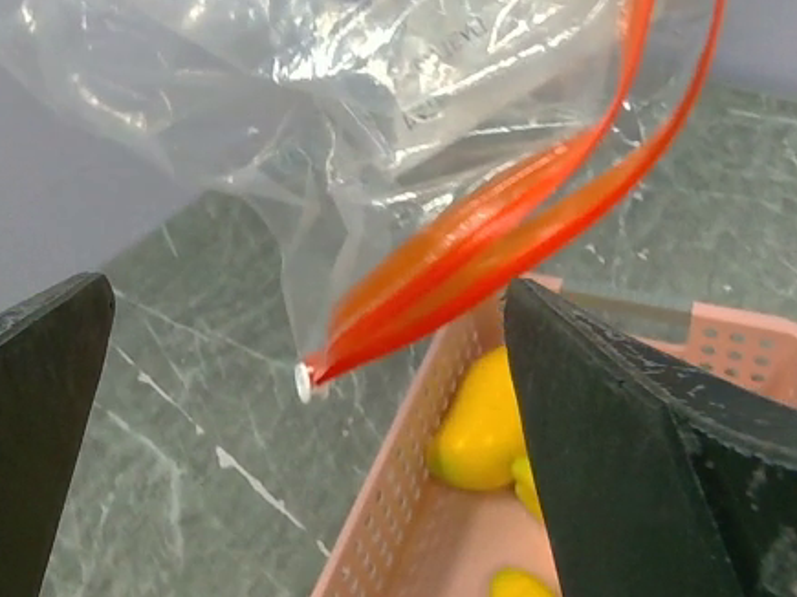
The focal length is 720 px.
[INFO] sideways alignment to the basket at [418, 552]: Right: 51mm.
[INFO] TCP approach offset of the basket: 41mm.
